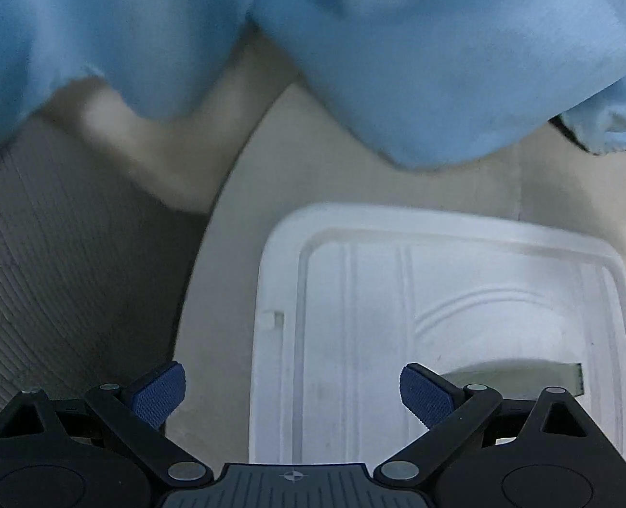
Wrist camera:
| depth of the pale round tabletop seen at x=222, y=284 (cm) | 20.6 |
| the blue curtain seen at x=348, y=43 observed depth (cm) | 23.0 |
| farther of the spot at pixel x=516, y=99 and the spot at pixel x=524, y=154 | spot at pixel x=524, y=154 |
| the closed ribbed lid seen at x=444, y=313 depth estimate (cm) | 22.1 |
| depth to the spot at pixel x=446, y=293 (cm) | 22.8 |
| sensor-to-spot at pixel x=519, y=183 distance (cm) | 28.6 |
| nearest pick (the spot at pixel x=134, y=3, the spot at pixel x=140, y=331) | spot at pixel x=134, y=3 |
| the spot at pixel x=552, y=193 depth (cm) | 29.3 |
